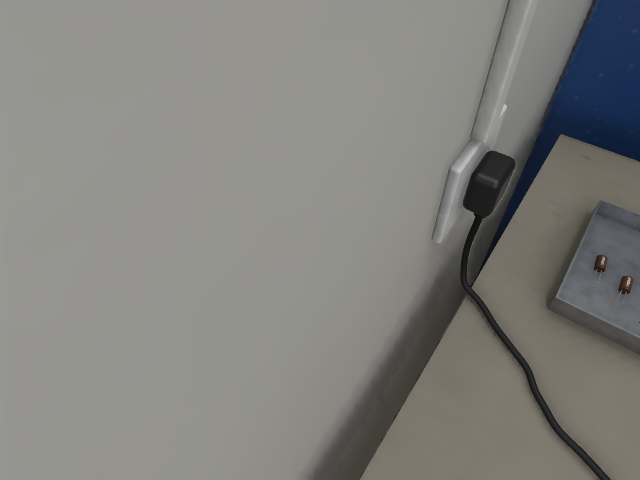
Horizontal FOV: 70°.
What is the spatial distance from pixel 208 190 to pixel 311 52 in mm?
44

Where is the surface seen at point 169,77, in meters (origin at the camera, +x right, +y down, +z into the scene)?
(-0.027, -0.029, 0.082)

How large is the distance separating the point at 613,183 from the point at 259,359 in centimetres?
51.8

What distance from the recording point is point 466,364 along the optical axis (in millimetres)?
413

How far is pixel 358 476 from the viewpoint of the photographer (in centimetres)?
87.4

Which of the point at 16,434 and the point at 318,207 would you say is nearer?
the point at 16,434

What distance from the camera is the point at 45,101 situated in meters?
0.066

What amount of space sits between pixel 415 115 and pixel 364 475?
289 mm

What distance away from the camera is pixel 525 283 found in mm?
460

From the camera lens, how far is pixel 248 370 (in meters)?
0.175

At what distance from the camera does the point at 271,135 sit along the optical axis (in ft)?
0.384

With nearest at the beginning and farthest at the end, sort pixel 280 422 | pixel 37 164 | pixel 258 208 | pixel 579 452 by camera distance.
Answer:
pixel 37 164 < pixel 258 208 < pixel 280 422 < pixel 579 452

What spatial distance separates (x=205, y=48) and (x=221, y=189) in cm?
3.4

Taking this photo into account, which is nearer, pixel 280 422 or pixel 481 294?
pixel 280 422

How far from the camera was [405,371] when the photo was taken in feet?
2.334

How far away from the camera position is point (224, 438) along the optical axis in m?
0.186

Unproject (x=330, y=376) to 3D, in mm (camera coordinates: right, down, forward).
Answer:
(7, 88, 296)

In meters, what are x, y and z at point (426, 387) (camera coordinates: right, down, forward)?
(0.093, 0.129, 0.403)

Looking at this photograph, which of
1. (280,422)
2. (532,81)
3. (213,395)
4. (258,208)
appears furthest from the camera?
(532,81)

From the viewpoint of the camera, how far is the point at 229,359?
0.156 meters

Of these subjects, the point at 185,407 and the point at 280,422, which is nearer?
the point at 185,407

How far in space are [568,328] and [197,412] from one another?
1.274 ft

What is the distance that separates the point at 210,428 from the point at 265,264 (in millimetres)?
69
